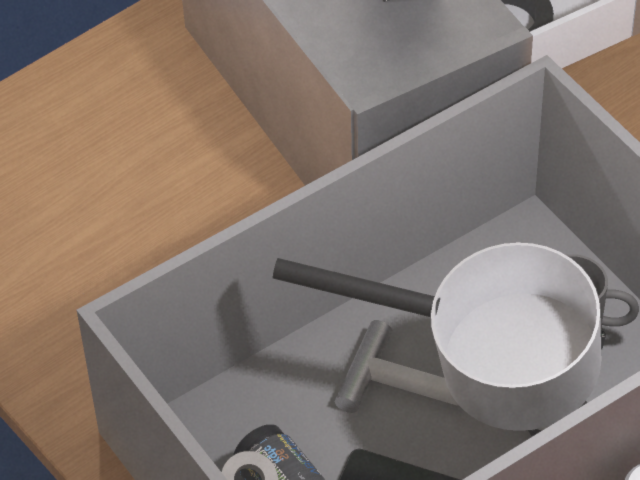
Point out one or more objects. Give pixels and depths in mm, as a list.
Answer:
- pot (498, 329): 2357 mm

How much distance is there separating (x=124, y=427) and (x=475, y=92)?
53.8 cm

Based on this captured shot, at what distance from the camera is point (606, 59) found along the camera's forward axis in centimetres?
275.4

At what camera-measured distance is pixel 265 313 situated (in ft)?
8.014

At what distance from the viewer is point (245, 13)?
2.572 metres

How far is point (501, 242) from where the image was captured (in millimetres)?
2574

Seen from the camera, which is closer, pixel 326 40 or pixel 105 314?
pixel 105 314

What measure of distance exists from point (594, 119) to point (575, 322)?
22.6cm

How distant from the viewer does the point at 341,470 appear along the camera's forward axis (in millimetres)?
2385

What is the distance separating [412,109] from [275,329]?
0.939ft

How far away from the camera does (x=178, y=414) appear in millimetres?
2436

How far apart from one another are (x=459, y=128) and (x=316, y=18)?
20.5 centimetres

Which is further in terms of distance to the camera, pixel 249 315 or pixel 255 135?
pixel 255 135

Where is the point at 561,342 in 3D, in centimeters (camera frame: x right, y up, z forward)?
(25.2, -10.7, 233.8)

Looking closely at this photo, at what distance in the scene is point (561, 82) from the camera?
7.984 feet

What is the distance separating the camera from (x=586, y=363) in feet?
7.354

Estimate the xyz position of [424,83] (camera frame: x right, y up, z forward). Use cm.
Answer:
(11.2, 16.8, 241.3)
